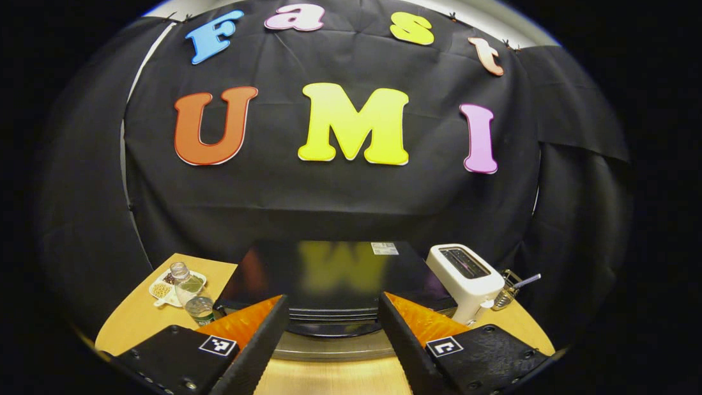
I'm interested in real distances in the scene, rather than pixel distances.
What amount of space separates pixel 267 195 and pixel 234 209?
12.1cm

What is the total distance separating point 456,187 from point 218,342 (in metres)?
0.70

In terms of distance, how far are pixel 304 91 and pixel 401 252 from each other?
21.96 inches

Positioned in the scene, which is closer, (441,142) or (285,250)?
(285,250)

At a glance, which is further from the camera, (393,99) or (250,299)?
(393,99)

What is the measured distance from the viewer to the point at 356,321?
187 mm

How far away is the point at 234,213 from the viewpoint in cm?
55.3

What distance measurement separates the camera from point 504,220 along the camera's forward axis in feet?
2.17

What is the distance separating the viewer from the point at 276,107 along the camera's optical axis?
521 millimetres

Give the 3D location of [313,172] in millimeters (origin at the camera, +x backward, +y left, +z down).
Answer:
(-565, 104, -82)

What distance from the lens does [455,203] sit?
24.51 inches

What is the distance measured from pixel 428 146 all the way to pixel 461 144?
0.12 meters

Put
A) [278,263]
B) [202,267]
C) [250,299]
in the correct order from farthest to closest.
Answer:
[202,267] > [278,263] > [250,299]

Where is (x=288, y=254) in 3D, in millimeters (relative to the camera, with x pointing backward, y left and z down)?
(-320, 105, 107)

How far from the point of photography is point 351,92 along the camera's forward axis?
552 millimetres

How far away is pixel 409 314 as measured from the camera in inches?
4.03

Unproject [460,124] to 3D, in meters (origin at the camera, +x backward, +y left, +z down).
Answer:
(-0.582, -0.372, -0.286)

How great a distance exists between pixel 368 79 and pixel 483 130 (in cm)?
43.4

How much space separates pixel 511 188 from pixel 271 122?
896 mm

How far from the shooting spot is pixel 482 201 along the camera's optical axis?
0.63 metres

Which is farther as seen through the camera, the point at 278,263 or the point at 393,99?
the point at 393,99

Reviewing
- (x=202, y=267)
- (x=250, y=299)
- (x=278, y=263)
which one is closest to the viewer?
(x=250, y=299)

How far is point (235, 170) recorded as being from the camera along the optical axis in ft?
1.74
